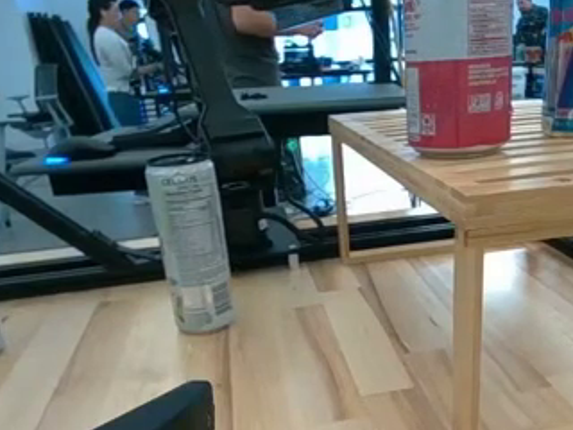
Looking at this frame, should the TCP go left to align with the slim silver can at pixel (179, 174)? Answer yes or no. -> Yes.
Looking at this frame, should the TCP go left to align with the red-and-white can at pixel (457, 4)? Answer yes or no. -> No.
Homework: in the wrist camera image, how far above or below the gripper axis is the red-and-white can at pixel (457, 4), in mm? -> 98 mm up.
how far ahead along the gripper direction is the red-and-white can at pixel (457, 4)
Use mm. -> 266 mm.
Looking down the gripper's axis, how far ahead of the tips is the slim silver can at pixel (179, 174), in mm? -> 386 mm.
